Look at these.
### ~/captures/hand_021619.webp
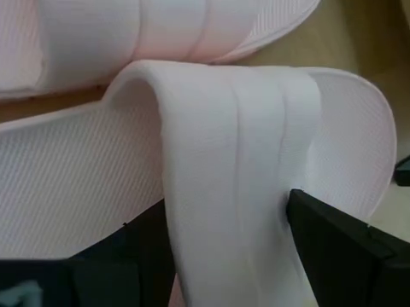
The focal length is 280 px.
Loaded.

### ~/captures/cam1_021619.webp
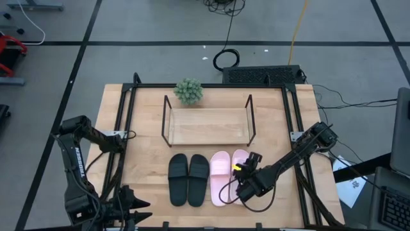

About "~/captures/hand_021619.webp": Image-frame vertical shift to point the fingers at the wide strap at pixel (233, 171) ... Up.
